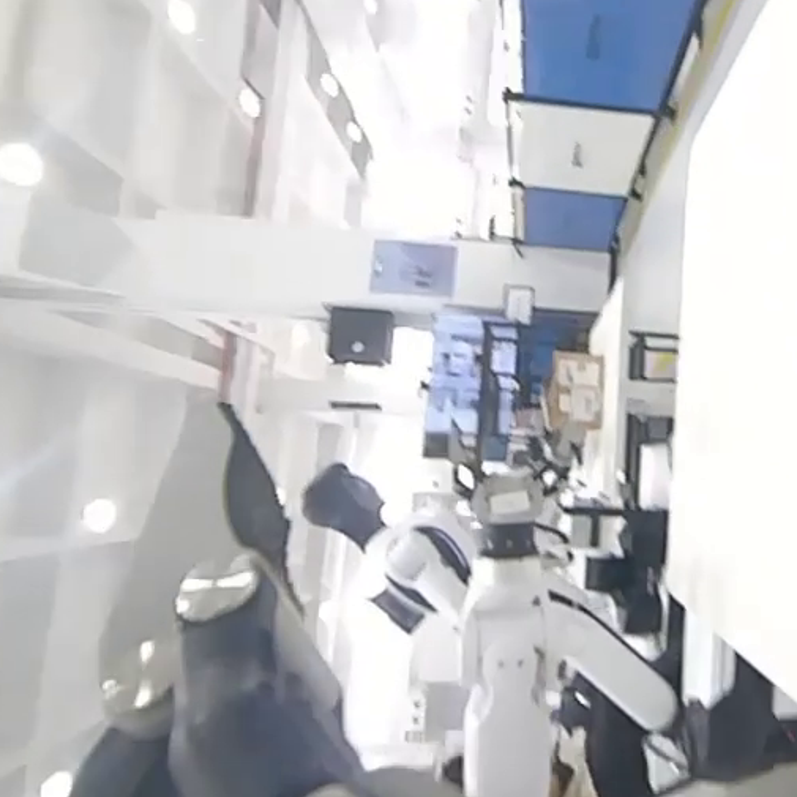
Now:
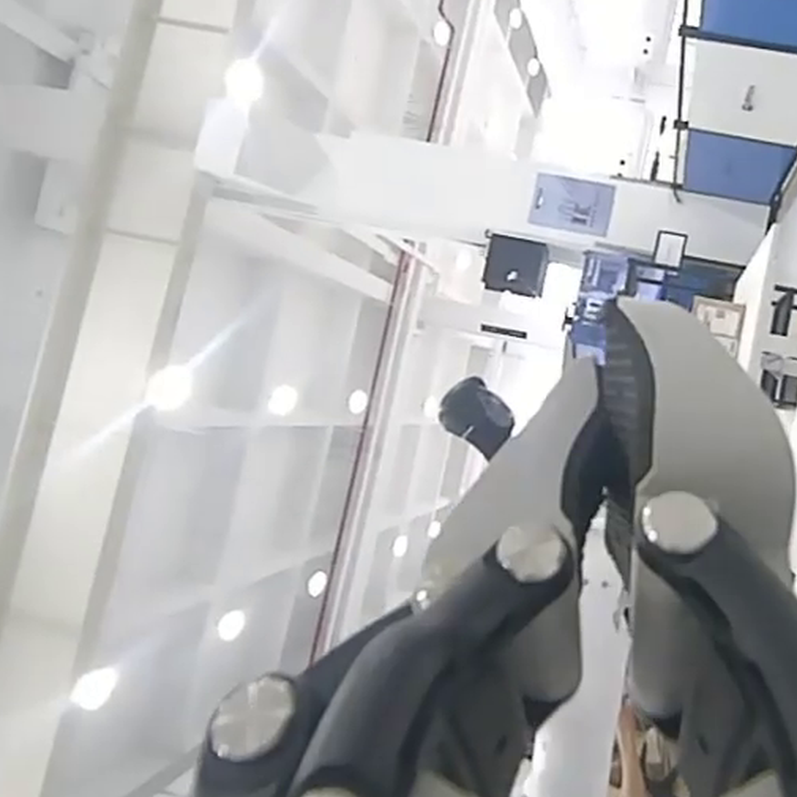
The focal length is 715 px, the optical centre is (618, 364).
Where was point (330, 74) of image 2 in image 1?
[124, 153]
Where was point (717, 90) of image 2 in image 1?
[546, 149]
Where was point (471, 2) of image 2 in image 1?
[278, 71]
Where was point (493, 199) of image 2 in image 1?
[327, 270]
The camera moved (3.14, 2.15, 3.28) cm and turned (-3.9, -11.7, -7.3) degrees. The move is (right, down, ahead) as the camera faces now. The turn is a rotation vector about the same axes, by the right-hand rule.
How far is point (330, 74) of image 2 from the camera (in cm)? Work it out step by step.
In image 1: (124, 153)
Lens distortion: too large to triangulate
Estimated depth ~ 731.8 cm
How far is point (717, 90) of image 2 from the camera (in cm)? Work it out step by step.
In image 1: (546, 149)
Lens distortion: small
With the camera's turn undone = (546, 149) rotated by (3.9, 11.7, 7.3) degrees = (724, 95)
Disparity in x = 724 - 717 = 7 px, too small to triangulate
Estimated depth ~ 472.1 cm
